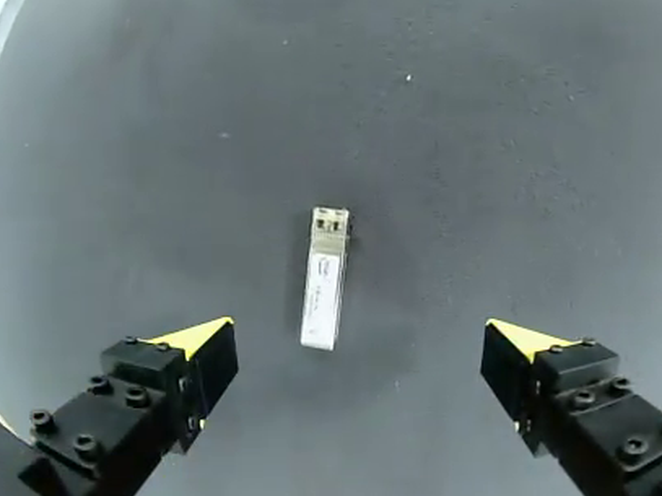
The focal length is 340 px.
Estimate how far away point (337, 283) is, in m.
0.126
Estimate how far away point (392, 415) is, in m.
0.123
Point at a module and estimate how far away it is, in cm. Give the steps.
Position in the image: (324, 277)
Edge pixels: (318, 348), (332, 208)
Apparent span = sqrt((332 - 318)^2 + (348 - 208)^2) = 141 px
Actual span ≈ 5.6 cm
Depth = focal length * actual span / apparent span = 340 * 5.6 / 141 = 13.5 cm
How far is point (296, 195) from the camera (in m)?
0.139
